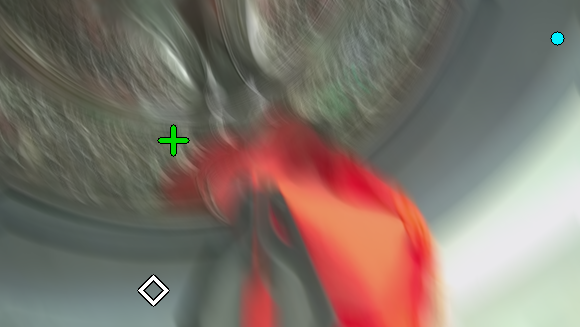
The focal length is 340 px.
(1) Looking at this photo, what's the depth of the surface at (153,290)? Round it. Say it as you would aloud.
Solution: Twenty centimetres
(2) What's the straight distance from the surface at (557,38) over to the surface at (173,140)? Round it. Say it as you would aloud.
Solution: Forty-two centimetres
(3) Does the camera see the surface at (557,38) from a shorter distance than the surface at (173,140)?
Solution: Yes
